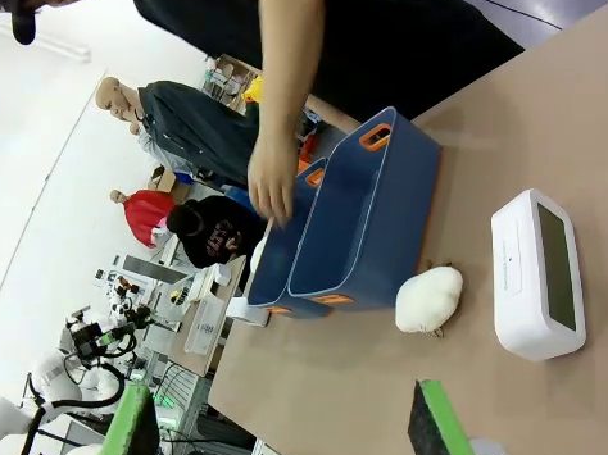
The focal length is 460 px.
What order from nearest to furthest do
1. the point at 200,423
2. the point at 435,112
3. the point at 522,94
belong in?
1. the point at 522,94
2. the point at 435,112
3. the point at 200,423

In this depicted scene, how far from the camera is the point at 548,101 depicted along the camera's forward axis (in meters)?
0.478

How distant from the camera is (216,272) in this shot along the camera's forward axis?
237.2 cm

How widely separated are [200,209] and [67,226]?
2351mm

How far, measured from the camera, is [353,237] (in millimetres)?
772

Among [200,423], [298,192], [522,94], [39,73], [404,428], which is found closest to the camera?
[404,428]

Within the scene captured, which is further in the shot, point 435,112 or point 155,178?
point 155,178

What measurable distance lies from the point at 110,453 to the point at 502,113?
585 mm

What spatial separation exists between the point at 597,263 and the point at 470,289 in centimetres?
16.3

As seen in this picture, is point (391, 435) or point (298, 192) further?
point (298, 192)

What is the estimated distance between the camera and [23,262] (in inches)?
162.66

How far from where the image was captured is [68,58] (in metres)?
4.644

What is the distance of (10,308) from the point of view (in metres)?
3.979

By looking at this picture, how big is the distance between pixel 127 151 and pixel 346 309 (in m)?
4.792

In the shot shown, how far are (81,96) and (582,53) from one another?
5.229m

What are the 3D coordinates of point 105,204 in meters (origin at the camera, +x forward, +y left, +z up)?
(4.706, 2.122, 0.275)

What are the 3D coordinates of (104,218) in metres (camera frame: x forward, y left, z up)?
(4.677, 2.126, 0.122)

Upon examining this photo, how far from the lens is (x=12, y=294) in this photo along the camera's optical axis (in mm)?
4016

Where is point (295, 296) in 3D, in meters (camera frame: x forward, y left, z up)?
(0.678, 0.012, -0.101)

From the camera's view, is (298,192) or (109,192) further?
(109,192)

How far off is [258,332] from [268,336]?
0.077 metres

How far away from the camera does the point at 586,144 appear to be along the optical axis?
404 millimetres

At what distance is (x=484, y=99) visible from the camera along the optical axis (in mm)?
603
